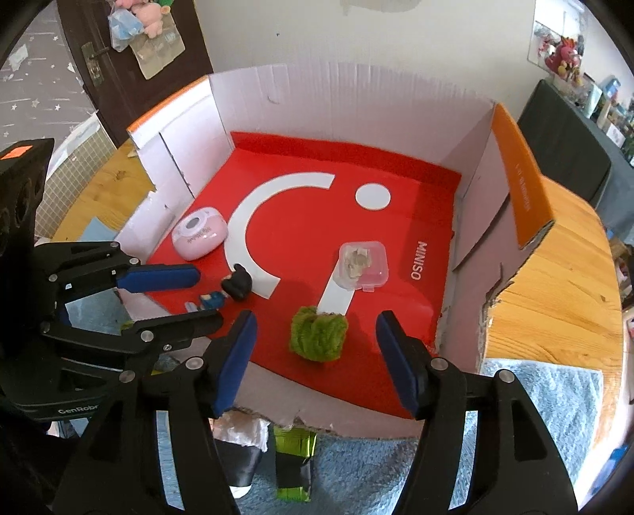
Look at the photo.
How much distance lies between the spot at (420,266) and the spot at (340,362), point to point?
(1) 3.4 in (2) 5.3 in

(1)

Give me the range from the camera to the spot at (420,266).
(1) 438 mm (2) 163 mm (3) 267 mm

(2)

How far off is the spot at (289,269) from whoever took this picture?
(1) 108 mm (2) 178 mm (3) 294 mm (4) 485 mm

(2)

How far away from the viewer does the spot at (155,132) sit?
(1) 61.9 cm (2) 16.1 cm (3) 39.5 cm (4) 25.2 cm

(2)

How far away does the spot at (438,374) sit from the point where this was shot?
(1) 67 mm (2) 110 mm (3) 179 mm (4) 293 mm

(1)

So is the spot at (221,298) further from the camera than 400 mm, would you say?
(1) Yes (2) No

(2)

